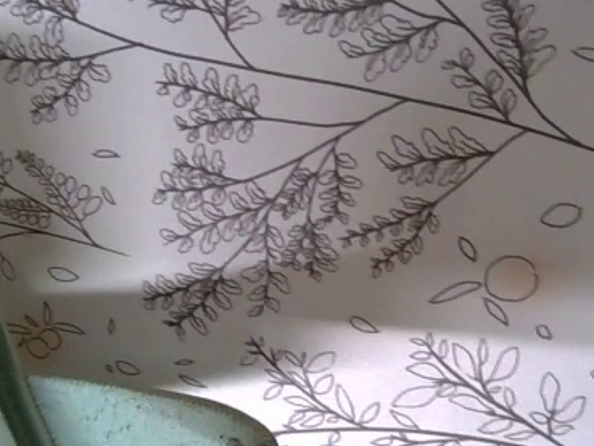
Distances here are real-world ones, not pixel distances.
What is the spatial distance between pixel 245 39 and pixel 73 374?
3.08 inches

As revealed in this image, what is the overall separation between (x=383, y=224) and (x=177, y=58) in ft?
0.154

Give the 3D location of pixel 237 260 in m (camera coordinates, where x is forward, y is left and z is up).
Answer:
(0.119, 0.011, -0.007)

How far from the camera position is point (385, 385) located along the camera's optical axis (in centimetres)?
12.2

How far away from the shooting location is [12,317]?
13.0cm

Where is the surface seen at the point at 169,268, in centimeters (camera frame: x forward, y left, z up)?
(12.2, 2.5, -0.9)

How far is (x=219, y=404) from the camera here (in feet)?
0.358

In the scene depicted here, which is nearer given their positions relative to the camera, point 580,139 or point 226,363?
point 580,139

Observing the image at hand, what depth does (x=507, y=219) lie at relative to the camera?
4.34 inches

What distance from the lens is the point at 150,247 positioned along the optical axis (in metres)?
0.121

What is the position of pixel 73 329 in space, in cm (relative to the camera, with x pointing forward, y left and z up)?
(12.9, 4.7, -2.2)

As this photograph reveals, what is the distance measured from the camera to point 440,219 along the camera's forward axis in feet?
0.367

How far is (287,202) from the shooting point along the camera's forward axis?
115mm

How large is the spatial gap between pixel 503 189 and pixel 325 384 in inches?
1.96

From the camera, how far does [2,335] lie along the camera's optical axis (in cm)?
10.5

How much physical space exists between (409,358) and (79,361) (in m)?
0.068

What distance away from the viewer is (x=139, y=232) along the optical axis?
12.1cm

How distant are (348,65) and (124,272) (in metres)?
0.059
